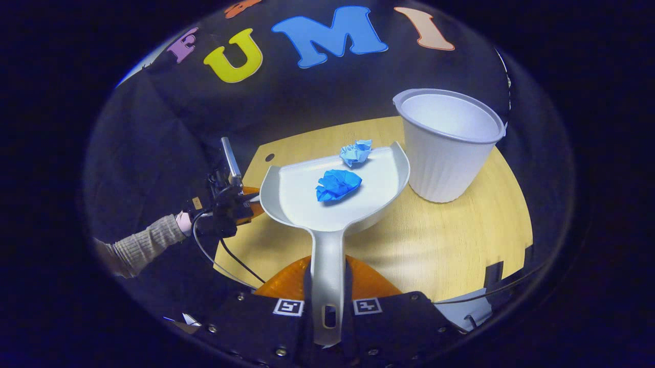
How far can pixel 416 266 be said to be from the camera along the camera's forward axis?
11.19 inches

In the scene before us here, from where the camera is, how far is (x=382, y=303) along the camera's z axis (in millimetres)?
62

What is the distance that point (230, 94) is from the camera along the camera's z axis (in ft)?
1.51

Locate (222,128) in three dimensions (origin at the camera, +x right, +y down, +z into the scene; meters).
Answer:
(-0.485, -0.311, 0.592)

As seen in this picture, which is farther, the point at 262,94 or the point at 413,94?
the point at 262,94

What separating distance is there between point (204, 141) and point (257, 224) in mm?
559

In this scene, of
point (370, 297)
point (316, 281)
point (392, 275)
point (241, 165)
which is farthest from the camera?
point (241, 165)

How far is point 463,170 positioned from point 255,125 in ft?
2.45

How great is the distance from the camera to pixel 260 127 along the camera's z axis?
632 millimetres

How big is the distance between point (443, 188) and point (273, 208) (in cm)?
32.3

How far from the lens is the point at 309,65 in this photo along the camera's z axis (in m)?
0.40

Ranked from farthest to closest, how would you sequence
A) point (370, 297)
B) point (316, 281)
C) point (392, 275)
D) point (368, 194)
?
point (392, 275) > point (368, 194) > point (316, 281) > point (370, 297)

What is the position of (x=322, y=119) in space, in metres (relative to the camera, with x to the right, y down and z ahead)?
(-0.026, -0.320, 0.625)

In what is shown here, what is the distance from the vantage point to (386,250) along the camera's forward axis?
335 mm

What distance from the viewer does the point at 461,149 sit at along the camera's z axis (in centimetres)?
18.0

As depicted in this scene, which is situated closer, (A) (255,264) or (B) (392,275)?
(B) (392,275)

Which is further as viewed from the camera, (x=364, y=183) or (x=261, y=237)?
(x=261, y=237)

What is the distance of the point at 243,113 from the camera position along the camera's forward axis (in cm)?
55.3

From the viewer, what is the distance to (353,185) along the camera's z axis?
0.648 feet

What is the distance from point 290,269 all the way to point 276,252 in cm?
38.2

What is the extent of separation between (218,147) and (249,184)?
0.984 feet

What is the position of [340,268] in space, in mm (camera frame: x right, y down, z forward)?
(9, 66, 105)

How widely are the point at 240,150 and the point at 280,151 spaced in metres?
0.22
